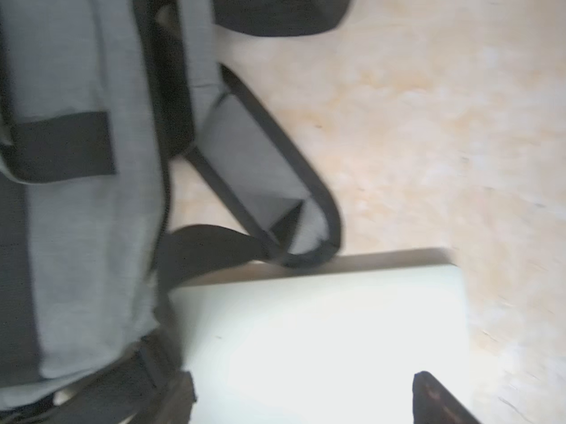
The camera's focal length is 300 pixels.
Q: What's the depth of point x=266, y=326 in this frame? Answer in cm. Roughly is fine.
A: That's 21 cm.
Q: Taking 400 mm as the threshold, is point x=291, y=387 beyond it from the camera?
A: nope
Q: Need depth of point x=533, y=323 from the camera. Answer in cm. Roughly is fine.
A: 22 cm from the camera.
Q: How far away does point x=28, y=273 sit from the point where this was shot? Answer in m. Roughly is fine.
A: Point x=28, y=273 sits about 0.17 m away.
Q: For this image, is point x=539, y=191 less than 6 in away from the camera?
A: nope
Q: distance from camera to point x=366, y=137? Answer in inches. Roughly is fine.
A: 8 in or so.
